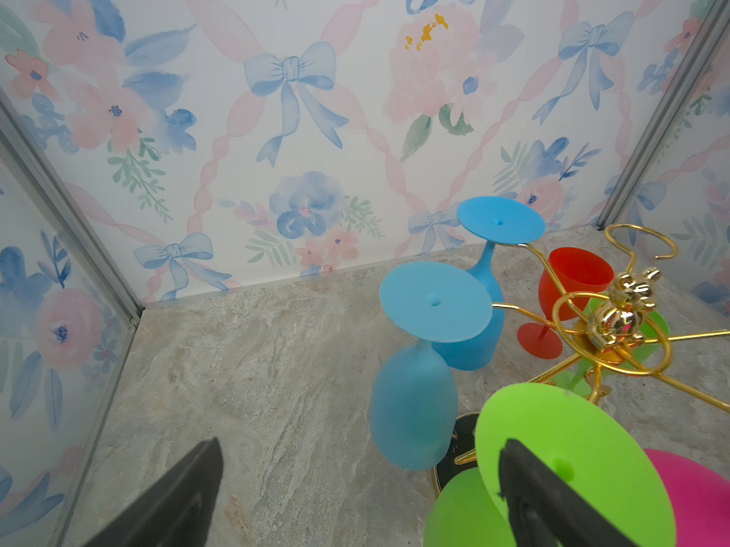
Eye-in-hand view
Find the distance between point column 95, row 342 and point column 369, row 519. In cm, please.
Around 53.9 cm

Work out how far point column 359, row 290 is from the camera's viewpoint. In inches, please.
Around 25.5 in

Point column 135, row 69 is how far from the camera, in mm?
Around 432 mm

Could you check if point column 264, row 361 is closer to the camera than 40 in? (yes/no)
Yes

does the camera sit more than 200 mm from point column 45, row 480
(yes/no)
Yes

